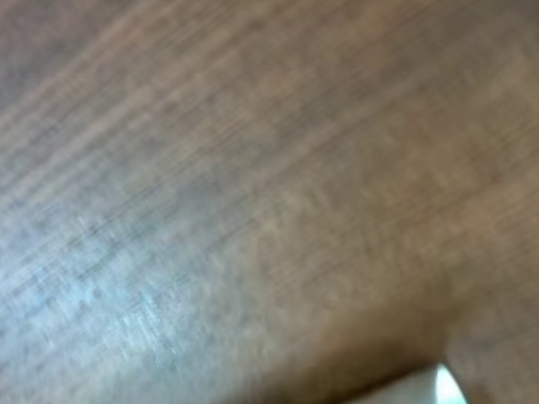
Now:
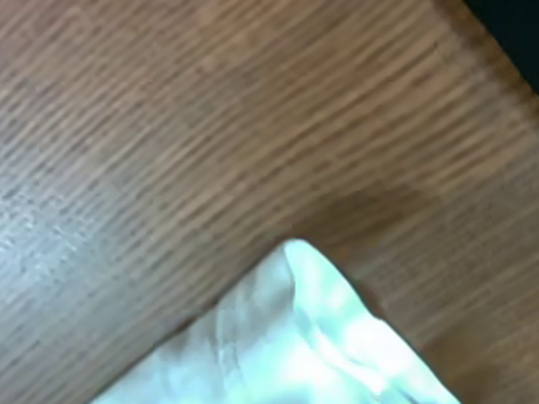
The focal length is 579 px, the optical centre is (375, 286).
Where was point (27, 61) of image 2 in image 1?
[284, 309]
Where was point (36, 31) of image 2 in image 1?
[299, 286]
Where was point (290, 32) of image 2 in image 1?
[534, 311]
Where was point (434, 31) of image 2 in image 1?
out of view
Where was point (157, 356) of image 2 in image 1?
out of view
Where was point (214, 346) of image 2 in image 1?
out of view
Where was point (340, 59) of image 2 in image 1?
out of view
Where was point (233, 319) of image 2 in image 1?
out of view
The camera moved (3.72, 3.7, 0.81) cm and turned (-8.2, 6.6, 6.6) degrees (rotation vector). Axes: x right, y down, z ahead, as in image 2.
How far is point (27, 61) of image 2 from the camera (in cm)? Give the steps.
Same point in image 1: (284, 309)
Lens distortion: small
Without the rotation = (284, 309) rotated by (8.2, -6.6, -6.6) degrees = (212, 240)
Parallax in x = 212 − 27 = 185 px
Pixels from centre = 212 − 375 = -163 px
Depth = (focal length × move right − pixels from centre × move ahead) / parallax = (579 × 3.72 − (-163) × 0.81) / 185 = (2153.88 − (-132.03)) / 185 = 2285.91 / 185 = 12.4 cm
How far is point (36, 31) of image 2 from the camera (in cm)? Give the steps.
Same point in image 1: (299, 286)
Lens distortion: small
Without the rotation = (299, 286) rotated by (8.2, -6.6, -6.6) degrees = (224, 215)
Parallax in x = 224 − 36 = 188 px
Pixels from centre = 224 − 375 = -151 px
Depth = (focal length × move right − pixels from centre × move ahead) / parallax = (579 × 3.72 − (-151) × 0.81) / 188 = (2153.88 − (-122.31)) / 188 = 2276.19 / 188 = 12.1 cm
